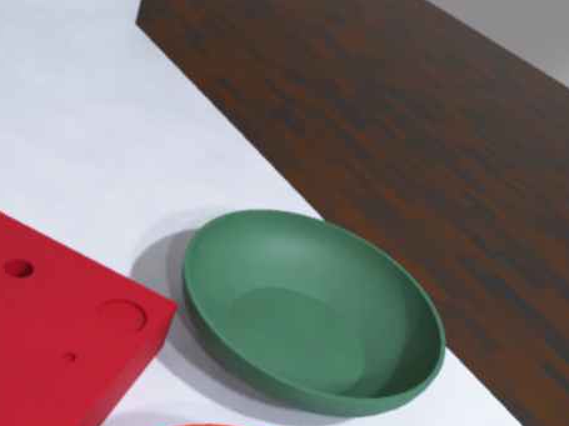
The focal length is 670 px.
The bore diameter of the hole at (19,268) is 2cm.
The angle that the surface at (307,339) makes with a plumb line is 90 deg.
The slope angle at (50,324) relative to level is 0 deg.
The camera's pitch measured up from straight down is 60 deg.
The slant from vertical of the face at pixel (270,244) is 42 deg.
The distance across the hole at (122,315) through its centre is 3cm.
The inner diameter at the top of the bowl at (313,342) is 20cm.
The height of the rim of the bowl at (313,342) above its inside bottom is 5cm.
